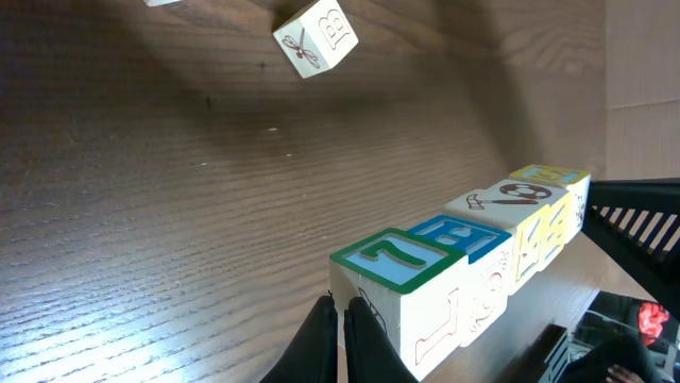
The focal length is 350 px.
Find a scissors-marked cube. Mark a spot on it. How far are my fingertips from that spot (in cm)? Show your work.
Where the fingertips would meet: pixel (338, 315), depth ≈ 9.5 cm
Scissors-marked cube: pixel (315, 37), depth ≈ 17.8 cm
Forward = object depth - fingertip depth = 17.8 - 9.5 = 8.3 cm
Right of the fingertips ≈ -1.3 cm
Down from the fingertips ≈ -11.4 cm
Straight-line distance = √(forward² + right² + down²) = √(8.3² + (-1.3)² + (-11.4)²) = 14.2 cm
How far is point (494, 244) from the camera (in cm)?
11.3
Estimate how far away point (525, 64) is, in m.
0.432
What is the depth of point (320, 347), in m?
0.066
